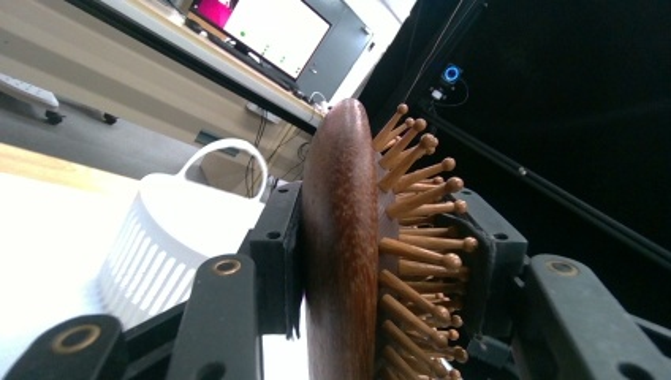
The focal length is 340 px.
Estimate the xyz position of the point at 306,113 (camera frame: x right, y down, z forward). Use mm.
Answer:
(-148, -378, 1690)

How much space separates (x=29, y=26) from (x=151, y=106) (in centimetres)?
40.8

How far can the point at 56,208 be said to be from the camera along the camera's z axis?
336 mm

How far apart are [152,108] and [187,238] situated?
52.11 inches

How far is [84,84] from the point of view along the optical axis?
1.201 metres

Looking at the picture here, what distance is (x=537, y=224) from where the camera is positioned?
1.204 m

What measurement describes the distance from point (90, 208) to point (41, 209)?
0.149 ft

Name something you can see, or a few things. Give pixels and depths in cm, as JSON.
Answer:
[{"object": "hairbrush", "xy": [348, 238], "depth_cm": 7.6}, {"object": "lit monitor", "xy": [272, 27], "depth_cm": 172.7}]

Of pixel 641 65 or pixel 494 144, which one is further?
pixel 494 144

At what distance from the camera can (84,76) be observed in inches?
46.66

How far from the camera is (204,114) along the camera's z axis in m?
1.475

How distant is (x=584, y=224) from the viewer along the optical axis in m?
1.090

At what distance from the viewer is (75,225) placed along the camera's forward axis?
1.092 ft

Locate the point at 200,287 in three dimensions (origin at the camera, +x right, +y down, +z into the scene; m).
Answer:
(-0.027, 0.019, 0.067)

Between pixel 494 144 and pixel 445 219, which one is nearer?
pixel 445 219

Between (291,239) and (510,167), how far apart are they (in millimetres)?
1340

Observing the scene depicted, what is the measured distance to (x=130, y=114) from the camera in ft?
4.378

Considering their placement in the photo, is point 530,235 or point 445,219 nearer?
point 445,219
